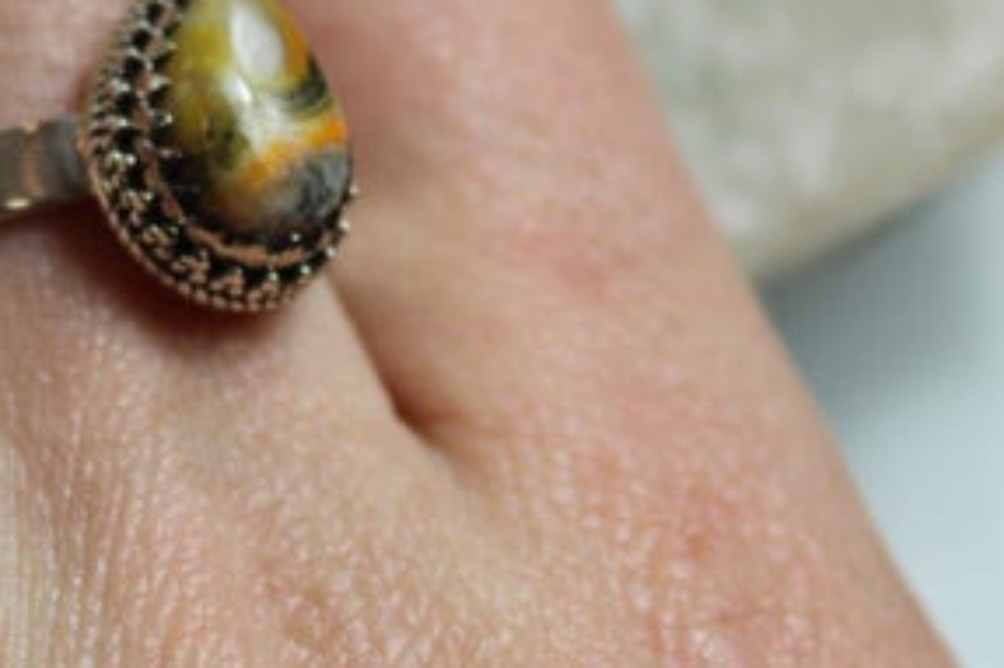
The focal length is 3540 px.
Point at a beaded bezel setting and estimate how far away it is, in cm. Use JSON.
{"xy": [162, 176], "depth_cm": 14.8}
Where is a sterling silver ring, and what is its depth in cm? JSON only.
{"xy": [169, 152], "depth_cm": 14.7}
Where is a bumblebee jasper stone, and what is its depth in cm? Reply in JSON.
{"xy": [253, 117], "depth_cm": 14.8}
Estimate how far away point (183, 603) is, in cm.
14.8
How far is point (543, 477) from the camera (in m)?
0.158
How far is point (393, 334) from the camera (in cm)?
16.3
